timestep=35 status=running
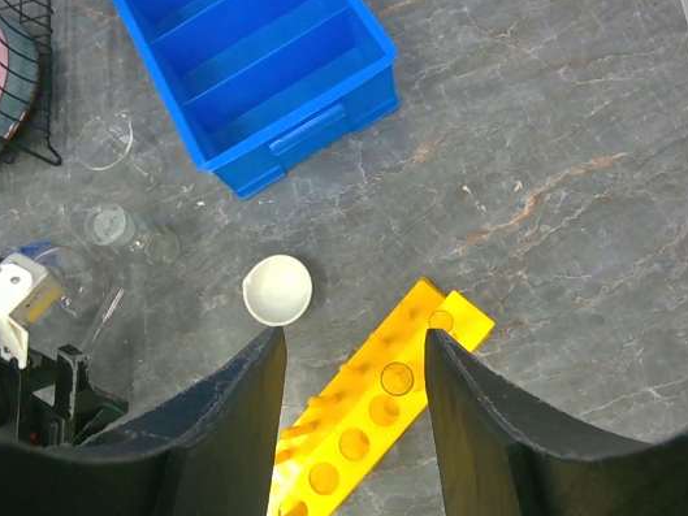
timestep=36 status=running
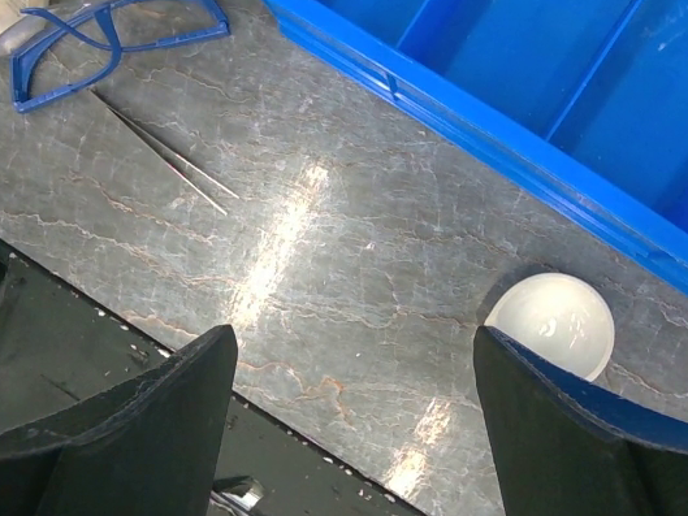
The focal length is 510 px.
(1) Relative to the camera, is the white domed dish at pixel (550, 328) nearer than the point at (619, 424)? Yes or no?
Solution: no
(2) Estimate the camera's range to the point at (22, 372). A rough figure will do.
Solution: 35 cm
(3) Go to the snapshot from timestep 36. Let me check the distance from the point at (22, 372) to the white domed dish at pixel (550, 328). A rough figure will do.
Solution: 34 cm
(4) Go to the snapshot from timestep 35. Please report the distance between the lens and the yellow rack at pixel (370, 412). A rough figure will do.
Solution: 36 cm
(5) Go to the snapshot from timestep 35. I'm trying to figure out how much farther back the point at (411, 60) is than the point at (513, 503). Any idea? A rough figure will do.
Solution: 46 cm
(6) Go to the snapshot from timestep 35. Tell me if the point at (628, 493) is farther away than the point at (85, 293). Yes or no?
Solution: no
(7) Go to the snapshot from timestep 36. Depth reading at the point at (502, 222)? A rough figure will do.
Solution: 29 cm
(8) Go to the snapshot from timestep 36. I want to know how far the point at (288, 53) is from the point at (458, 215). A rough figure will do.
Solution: 14 cm
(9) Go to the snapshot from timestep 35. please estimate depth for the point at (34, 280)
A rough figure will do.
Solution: 36 cm
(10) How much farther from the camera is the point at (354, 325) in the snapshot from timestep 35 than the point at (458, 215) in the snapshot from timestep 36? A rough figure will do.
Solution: 17 cm
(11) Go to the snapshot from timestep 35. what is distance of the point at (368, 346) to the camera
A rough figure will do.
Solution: 45 cm
